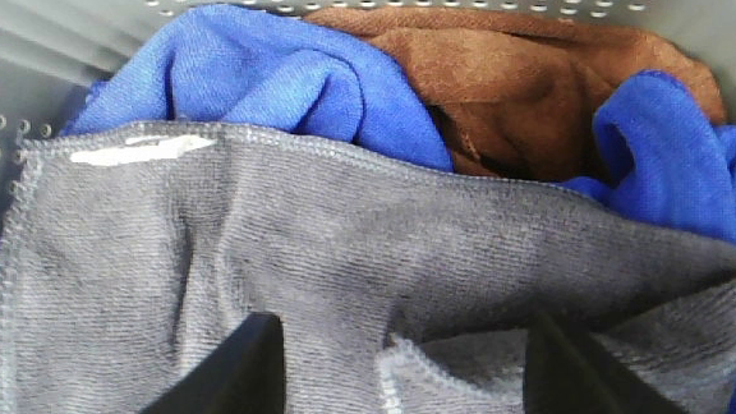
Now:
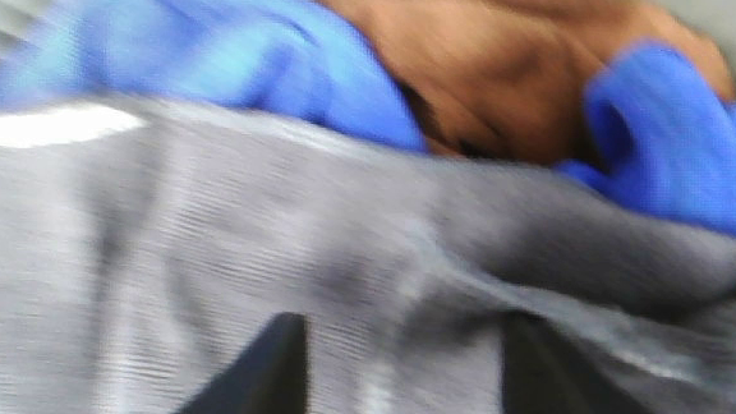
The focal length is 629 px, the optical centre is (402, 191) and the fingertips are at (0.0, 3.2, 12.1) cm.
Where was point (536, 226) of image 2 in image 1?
[546, 232]
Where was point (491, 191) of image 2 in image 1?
[509, 202]
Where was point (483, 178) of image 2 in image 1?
[503, 191]
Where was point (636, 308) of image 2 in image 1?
[624, 301]
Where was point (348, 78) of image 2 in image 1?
[388, 106]
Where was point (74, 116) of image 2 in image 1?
[158, 140]
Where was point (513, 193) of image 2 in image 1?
[527, 204]
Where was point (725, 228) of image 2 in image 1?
[709, 233]
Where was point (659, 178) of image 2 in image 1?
[655, 190]
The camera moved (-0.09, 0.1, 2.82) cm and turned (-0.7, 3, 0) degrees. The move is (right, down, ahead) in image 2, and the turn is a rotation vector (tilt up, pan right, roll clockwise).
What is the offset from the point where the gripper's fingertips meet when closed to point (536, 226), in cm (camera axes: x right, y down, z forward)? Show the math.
Same point in image 1: (546, 232)
Lens distortion: small
Corrected for the turn = (546, 232) rotated by (0.7, -3, 0) degrees = (512, 224)
Parallax in x = 512 - 536 = -24 px
Pixels from centre = 512 - 402 = 110 px
Depth = (focal length * move right - pixels from centre * move ahead) / parallax = (629 * (-0.09) - 110 * 2.82) / (-24) = (-56.61 - 310.2) / (-24) = -366.81 / (-24) = 15.3 cm
Right of the camera = (x - centre x) * depth / focal length = (536 - 402) * 15.3 / 629 = 3.3 cm
Down from the camera = (y - centre y) * depth / focal length = (226 - 191) * 15.3 / 629 = 0.9 cm
Offset = (right, down, depth) - fingertips = (3.3, 0.9, 15.3) - (0.0, 3.2, 12.1) = (3.3, -2.3, 3.2) cm
Is that point where the fingertips would close? no
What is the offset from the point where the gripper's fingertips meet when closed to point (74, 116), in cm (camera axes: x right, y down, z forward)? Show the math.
Same point in image 1: (158, 140)
Lens distortion: small
Corrected for the turn = (158, 140) rotated by (0.7, -3, 0) degrees = (119, 131)
Parallax in x = 119 - 74 = 45 px
Pixels from centre = 119 - 402 = -283 px
Depth = (focal length * move right - pixels from centre * move ahead) / parallax = (629 * (-0.09) - (-283) * 2.82) / 45 = (-56.61 - (-798.06)) / 45 = 741.45 / 45 = 16.5 cm
Right of the camera = (x - centre x) * depth / focal length = (74 - 402) * 16.5 / 629 = -8.6 cm
Down from the camera = (y - centre y) * depth / focal length = (116 - 191) * 16.5 / 629 = -2.0 cm
Offset = (right, down, depth) - fingertips = (-8.6, -2.0, 16.5) - (0.0, 3.2, 12.1) = (-8.6, -5.2, 4.4) cm
Is that point where the fingertips would close? no
